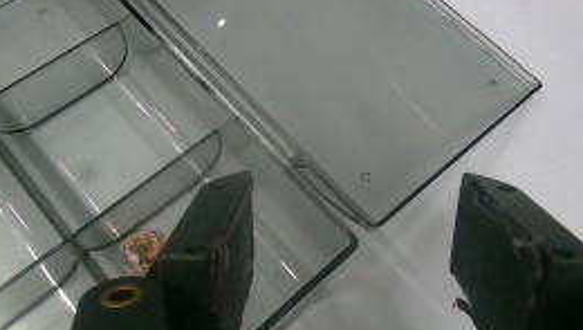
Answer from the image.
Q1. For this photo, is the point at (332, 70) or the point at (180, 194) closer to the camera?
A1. point at (180, 194)

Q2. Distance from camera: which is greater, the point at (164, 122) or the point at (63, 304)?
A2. point at (164, 122)

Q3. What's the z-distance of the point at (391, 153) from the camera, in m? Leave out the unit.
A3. 0.195

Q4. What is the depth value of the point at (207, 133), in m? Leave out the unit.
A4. 0.192

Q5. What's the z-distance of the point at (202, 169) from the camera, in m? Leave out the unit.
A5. 0.184

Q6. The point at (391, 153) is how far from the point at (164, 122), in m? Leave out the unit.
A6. 0.090

